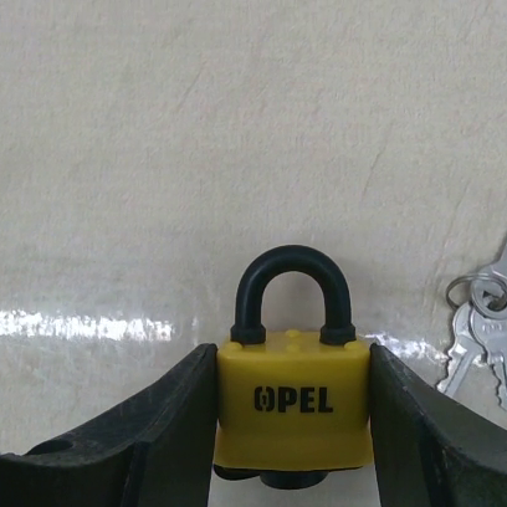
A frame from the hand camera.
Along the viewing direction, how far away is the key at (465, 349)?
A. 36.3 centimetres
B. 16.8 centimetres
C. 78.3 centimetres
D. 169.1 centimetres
B
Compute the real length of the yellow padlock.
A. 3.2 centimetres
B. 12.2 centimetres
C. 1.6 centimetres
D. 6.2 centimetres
D
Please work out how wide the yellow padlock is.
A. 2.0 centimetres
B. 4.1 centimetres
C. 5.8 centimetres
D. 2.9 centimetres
B
